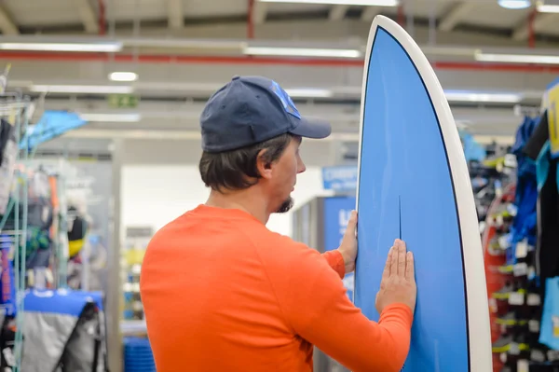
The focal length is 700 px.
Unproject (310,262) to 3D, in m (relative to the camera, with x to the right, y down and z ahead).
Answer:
(0.05, 0.13, 1.23)

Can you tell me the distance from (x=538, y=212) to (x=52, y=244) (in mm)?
3741

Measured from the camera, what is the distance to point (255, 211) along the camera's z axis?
139 cm

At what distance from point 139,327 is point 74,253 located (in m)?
2.32

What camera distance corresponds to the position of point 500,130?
603 inches

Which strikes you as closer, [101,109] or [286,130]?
[286,130]

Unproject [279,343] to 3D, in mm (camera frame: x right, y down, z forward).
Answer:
(-1, 283, 1258)

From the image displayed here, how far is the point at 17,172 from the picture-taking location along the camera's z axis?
379 centimetres

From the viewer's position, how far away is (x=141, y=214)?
16531 millimetres

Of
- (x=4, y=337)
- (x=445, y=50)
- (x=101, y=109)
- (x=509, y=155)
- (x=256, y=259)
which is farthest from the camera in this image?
(x=101, y=109)

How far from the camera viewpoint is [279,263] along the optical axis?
1230 millimetres

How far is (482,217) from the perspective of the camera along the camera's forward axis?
5.96 meters

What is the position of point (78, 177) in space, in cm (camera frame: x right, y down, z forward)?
(-214, -9, 746)

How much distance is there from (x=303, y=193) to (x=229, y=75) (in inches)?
148

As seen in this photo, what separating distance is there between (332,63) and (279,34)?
8.18 feet

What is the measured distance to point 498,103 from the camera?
16094 mm

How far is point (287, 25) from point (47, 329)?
34.6 feet

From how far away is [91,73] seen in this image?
1376 cm

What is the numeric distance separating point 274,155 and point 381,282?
0.38 m

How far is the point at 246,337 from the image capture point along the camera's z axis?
1250 mm

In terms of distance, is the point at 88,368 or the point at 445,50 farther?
the point at 445,50

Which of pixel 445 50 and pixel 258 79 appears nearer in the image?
pixel 258 79

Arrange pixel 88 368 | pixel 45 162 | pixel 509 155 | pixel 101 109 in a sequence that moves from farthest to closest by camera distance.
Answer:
pixel 101 109 → pixel 45 162 → pixel 509 155 → pixel 88 368
